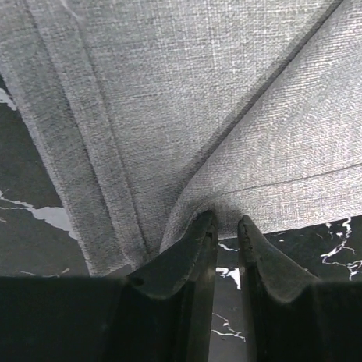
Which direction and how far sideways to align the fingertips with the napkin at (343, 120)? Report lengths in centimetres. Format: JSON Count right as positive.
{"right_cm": 4.7}
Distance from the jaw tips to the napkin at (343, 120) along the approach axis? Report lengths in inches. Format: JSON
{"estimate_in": 0.8}
